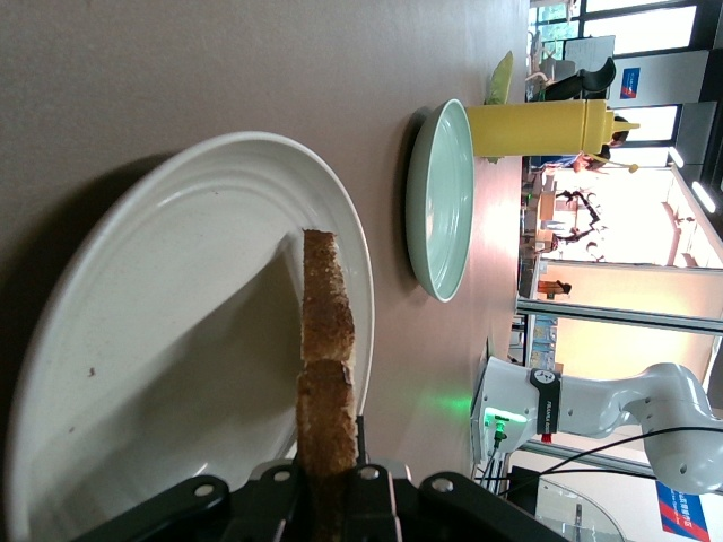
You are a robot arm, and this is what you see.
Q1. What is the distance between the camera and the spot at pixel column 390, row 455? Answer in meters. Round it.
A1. About 0.43 m

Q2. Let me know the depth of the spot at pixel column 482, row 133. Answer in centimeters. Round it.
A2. About 58 cm

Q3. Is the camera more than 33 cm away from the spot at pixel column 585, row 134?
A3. Yes

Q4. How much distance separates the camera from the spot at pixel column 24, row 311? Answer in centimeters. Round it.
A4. About 12 cm

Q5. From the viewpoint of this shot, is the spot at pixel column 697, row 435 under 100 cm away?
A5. Yes

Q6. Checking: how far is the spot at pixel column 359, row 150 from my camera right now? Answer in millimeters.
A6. About 310 mm

